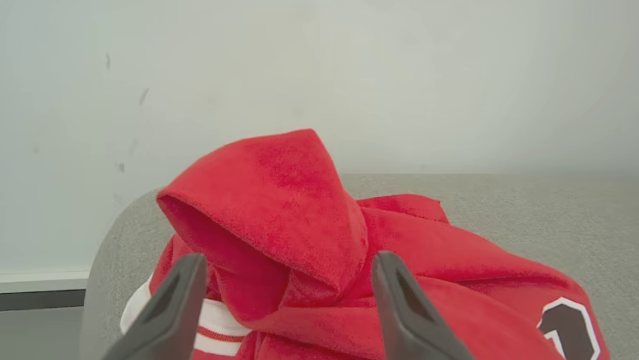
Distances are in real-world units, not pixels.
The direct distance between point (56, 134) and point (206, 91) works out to 17.3 cm.
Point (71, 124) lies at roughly 46.7 cm from the camera.
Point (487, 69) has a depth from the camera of 53.3 cm.
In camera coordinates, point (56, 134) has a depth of 46.9 cm.
